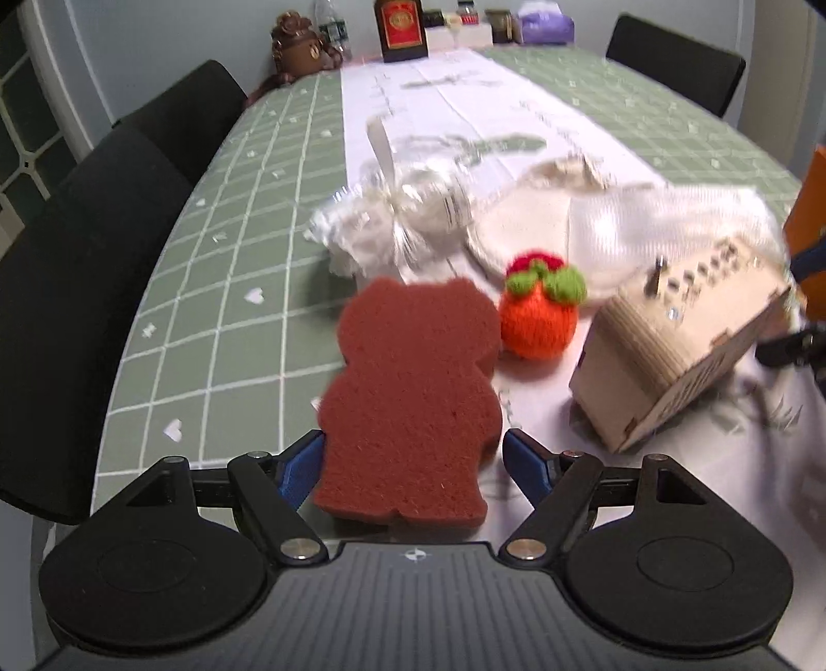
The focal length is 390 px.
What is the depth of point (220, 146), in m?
0.498
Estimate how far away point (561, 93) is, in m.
0.448
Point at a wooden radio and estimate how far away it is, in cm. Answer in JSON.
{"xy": [678, 324], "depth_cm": 11.0}
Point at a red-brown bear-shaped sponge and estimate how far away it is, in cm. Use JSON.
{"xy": [411, 415], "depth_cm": 14.4}
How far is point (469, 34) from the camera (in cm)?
67.5
